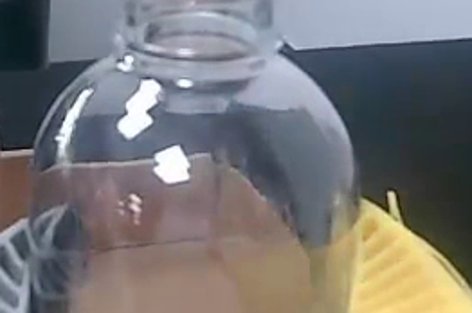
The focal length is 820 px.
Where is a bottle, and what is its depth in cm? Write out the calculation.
Location: (195, 211)
Opposite edges: (31, 221), (354, 221)
Size in the image = 354 - 31 = 323 px
True size ~ 4.2 cm
Distance from the camera = focal length * true size / size in the image = 820 * 4.2 / 323 = 10.7 cm
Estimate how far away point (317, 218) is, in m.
0.10
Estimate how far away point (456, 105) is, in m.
0.52
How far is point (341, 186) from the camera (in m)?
0.10
